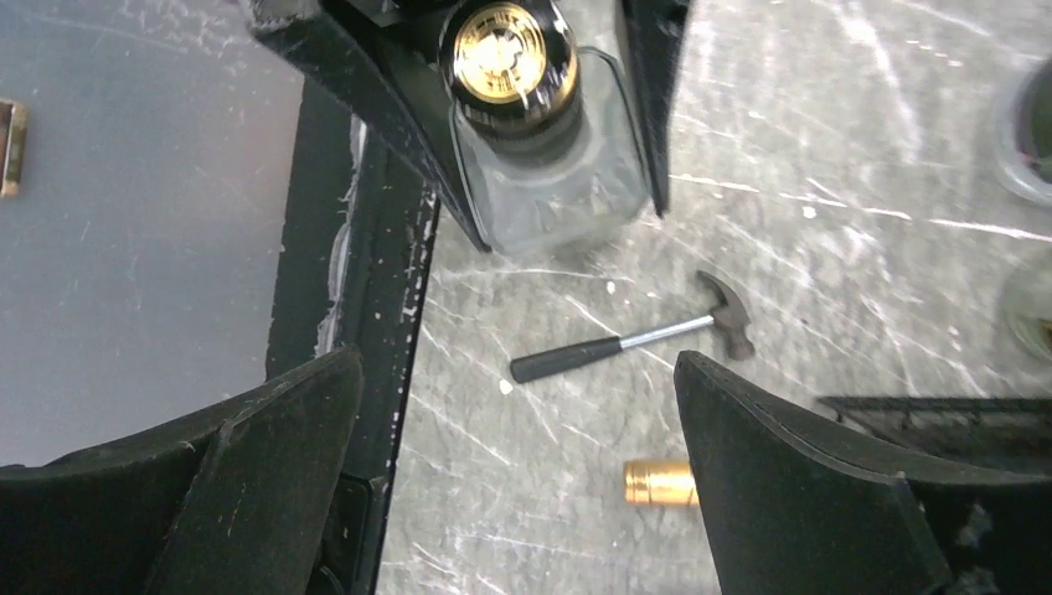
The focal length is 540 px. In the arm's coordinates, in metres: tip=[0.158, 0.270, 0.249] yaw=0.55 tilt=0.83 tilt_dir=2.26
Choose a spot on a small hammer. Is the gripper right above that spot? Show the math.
Small hammer: at (535, 366)
Going straight down, the gripper lands at: (580, 305)
Gap right in the picture: about -0.032 m
Gap up in the picture: about -0.043 m
Picture right, in the arm's axes = (cos(yaw), sin(yaw)) = (cos(0.55), sin(0.55)) = (0.853, 0.523)
Picture up, in the arm's axes = (-sin(yaw), cos(yaw)) = (-0.523, 0.853)
Move = gap right * picture right + gap up * picture up = -0.032 * (0.853, 0.523) + (-0.043) * (-0.523, 0.853) = (-0.005, -0.053) m
Target = tip + move = (0.158, 0.270) + (-0.005, -0.053) = (0.153, 0.217) m
Distance to move = sqrt((-0.005)^2 + (-0.053)^2) = 0.053 m
Lined up (within 0.02 m)? 0.053 >= 0.02, so no
